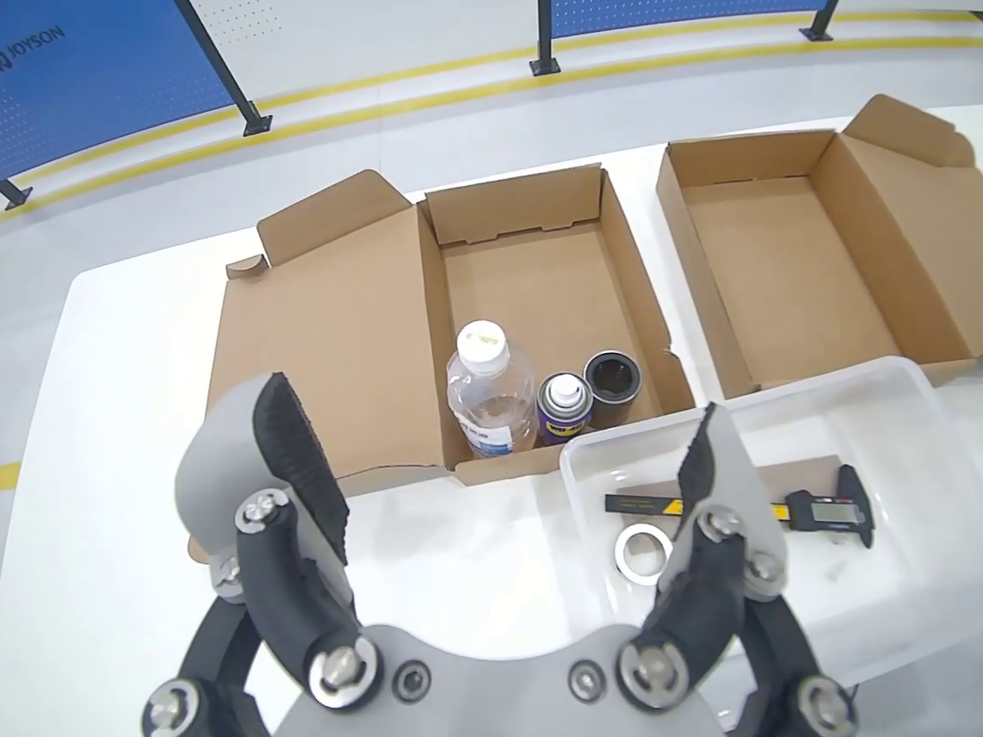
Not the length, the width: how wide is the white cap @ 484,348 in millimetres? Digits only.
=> 31
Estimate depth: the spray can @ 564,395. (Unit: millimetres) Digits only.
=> 311
